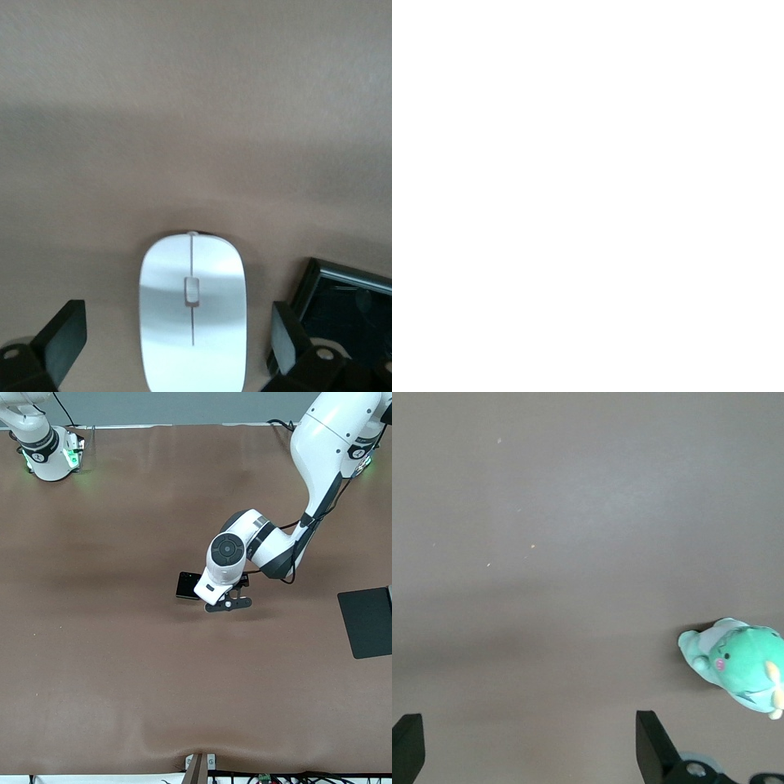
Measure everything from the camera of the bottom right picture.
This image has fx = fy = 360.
Measured only along the gripper's pointing direction, how far away from the fingertips is the plush dino near <743, 666>?
(A) 14.5 cm
(B) 28.3 cm
(C) 108.0 cm
(D) 55.3 cm
B
What's the horizontal offset of the plush dino near <743, 666> from the tool tip in this view?
(A) left: 25.4 cm
(B) right: 25.4 cm
B
